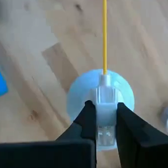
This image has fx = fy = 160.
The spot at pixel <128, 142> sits 7cm from the camera.
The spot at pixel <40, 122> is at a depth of 36cm.
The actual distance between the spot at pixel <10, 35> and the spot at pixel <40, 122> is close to 19cm.
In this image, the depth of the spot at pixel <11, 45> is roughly 34cm.
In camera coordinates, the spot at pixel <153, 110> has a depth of 36cm.
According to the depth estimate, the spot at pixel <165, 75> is 35cm from the camera.
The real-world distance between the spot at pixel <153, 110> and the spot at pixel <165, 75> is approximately 8cm.
